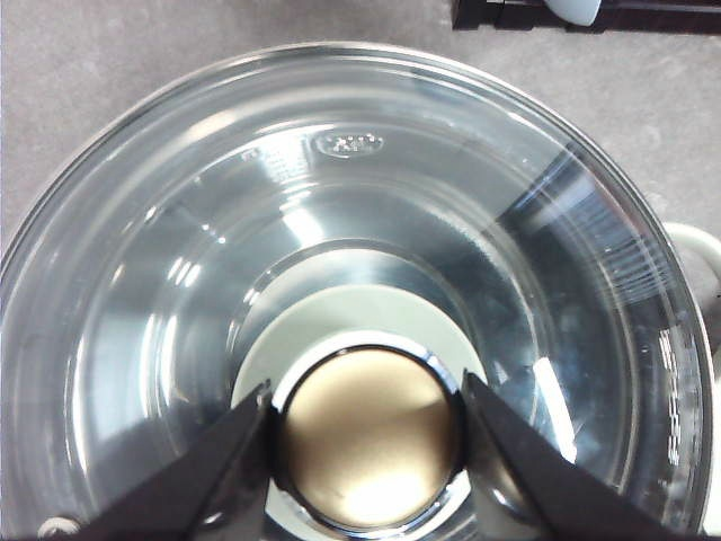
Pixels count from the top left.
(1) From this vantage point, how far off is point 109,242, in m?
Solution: It's roughly 0.182 m from the lens.
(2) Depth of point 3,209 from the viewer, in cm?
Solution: It's 31.0 cm away.
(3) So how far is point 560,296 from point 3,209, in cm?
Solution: Just about 32.1 cm.
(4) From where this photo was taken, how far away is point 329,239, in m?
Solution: Approximately 0.247 m.
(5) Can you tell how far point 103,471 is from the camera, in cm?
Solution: The depth is 18.6 cm.
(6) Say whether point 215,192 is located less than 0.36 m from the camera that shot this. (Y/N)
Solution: Y
